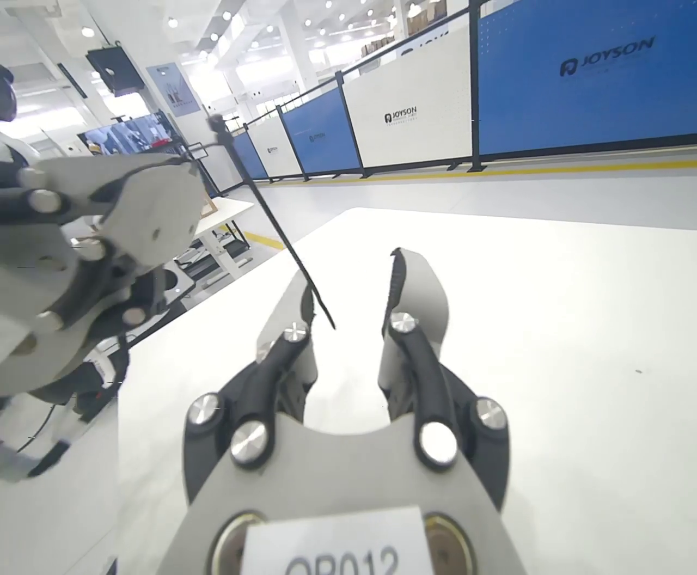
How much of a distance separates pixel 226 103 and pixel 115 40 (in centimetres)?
158.5

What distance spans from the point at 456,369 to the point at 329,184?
3.161 metres

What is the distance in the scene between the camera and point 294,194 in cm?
327.4

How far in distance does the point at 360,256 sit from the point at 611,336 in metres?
0.324

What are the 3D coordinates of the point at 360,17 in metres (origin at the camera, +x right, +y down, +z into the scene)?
(0.126, -4.414, 4.172)

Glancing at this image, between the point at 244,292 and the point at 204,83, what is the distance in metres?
5.913

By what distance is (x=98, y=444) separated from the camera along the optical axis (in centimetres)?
113.3

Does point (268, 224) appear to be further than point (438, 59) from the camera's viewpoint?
Yes

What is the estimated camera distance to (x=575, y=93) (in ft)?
5.127

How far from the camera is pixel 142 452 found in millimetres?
253

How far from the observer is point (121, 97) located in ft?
12.840

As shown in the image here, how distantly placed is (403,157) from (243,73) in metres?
3.978

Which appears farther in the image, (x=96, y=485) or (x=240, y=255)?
(x=240, y=255)

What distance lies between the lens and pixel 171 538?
18.7 centimetres

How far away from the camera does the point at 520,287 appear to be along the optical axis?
28.5cm

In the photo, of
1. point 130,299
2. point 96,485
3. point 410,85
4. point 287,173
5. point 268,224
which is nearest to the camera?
point 130,299

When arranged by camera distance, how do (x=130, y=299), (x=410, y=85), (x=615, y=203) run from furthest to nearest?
(x=410, y=85), (x=615, y=203), (x=130, y=299)

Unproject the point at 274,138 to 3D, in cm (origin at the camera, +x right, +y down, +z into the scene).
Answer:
(-119.8, -210.3, 374.7)

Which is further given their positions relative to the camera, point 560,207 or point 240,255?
point 240,255

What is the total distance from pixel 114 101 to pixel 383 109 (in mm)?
4575

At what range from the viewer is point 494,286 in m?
0.298

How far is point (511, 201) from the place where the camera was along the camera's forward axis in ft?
5.220

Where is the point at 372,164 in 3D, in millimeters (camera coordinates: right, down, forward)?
(245, -1296, 2880)
